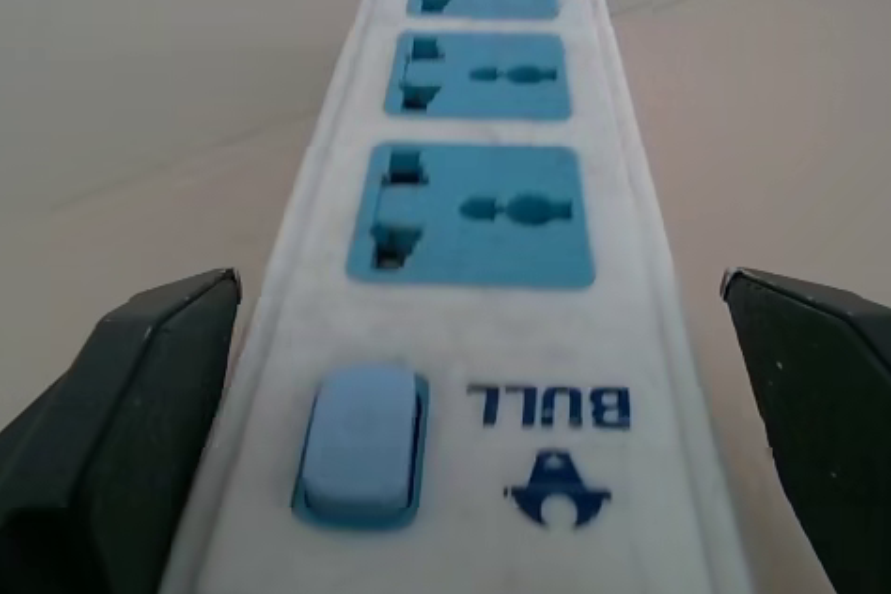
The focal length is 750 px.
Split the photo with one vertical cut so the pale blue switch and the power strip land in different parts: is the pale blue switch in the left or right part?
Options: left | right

left

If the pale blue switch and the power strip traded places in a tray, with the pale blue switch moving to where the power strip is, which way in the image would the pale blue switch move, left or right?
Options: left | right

right

